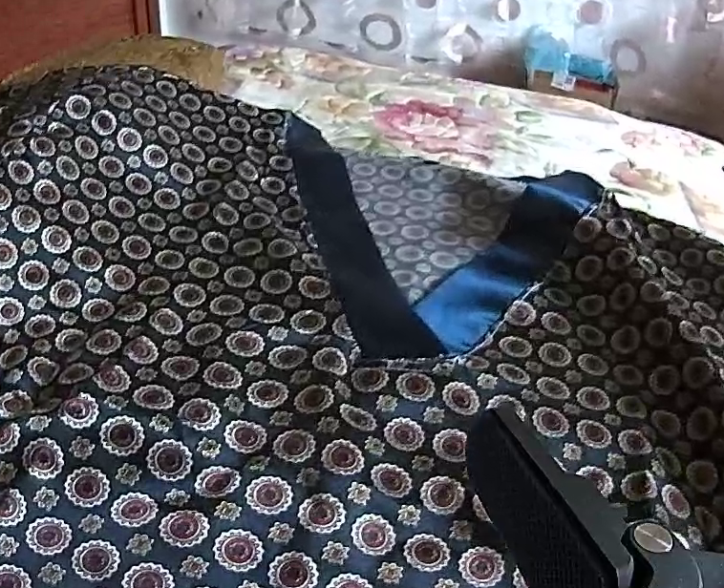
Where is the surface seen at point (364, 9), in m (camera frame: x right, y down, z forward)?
(0.043, -0.947, 1.908)

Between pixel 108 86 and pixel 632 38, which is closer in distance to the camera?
pixel 108 86

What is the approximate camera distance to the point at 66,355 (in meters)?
0.27

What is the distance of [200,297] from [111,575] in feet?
0.54

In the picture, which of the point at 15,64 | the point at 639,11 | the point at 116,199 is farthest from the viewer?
the point at 639,11

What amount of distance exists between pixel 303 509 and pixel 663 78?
2.01 metres

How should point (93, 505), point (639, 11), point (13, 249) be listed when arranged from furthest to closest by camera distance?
point (639, 11), point (13, 249), point (93, 505)

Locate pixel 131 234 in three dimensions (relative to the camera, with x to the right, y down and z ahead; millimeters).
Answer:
(-138, -35, 348)

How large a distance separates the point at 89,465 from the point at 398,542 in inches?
4.95

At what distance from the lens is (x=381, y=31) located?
1938mm

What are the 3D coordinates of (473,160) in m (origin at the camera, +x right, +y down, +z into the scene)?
(0.195, -0.220, 1.015)

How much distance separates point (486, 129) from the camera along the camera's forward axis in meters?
1.15

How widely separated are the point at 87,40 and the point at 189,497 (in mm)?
1139

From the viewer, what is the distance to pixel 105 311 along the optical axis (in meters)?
0.31

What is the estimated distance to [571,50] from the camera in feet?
5.94

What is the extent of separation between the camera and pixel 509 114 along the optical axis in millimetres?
1224

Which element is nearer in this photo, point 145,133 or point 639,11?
point 145,133

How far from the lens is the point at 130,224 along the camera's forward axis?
352mm

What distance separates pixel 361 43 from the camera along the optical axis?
6.479 feet

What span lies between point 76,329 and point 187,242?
92mm

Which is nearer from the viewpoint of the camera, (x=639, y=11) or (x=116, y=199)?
(x=116, y=199)

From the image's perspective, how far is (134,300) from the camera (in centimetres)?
31.5

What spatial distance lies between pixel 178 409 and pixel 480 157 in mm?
880
